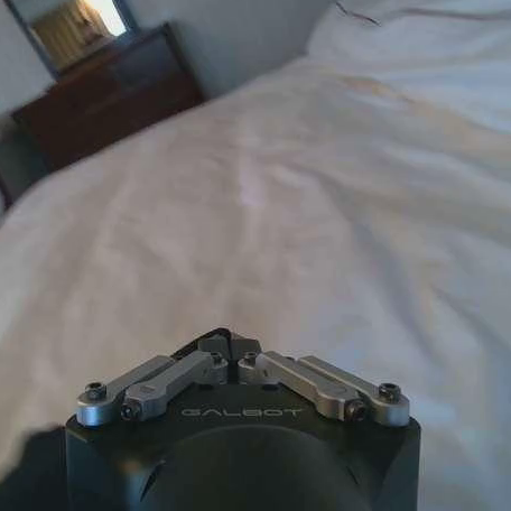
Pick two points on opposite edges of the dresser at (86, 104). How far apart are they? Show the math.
Physical size: about 106.5 cm
Edges: (27, 133), (184, 58)
Size in the image = sqrt((184 - 27)^2 + (133 - 58)^2) = 174 px
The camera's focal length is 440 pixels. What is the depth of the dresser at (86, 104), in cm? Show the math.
Distance from the camera = focal length * physical size / size in the image = 440 * 106.5 / 174 = 269.3 cm
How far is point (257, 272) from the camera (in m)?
0.452
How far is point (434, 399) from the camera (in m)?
0.266
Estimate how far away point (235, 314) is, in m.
0.417
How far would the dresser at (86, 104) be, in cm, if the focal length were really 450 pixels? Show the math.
Distance from the camera = focal length * physical size / size in the image = 450 * 106.5 / 174 = 275.4 cm
